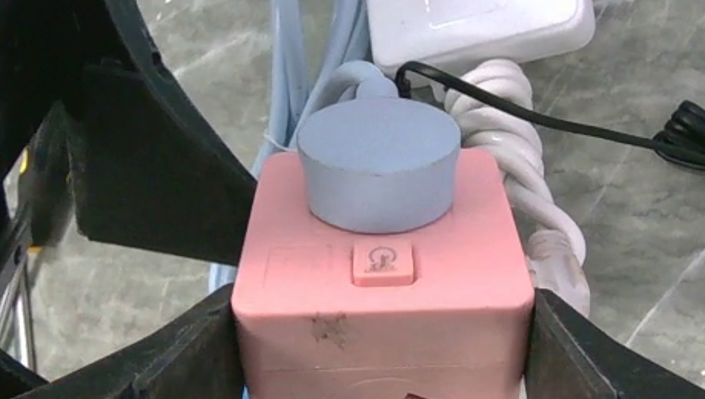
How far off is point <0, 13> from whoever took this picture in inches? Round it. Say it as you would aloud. Six inches.
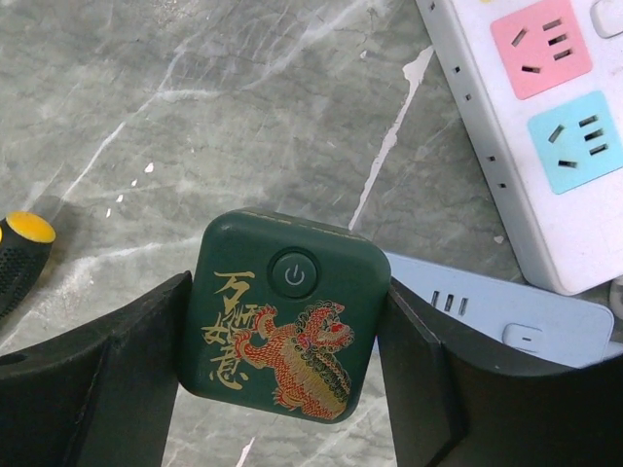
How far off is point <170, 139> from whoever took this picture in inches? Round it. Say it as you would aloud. Eight inches.
